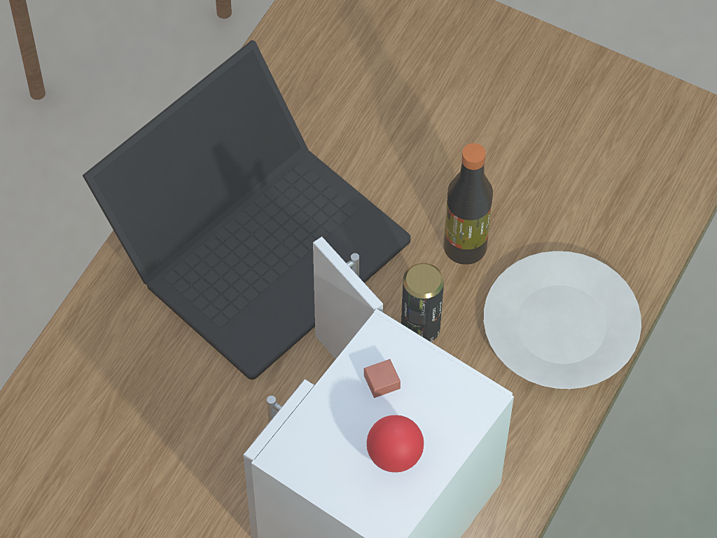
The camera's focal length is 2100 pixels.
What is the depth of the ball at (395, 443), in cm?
239.5
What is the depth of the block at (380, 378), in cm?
250.6
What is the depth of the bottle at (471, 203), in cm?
275.3
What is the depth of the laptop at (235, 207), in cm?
280.6
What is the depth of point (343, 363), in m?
2.528
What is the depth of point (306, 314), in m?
2.831
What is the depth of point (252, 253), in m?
2.879
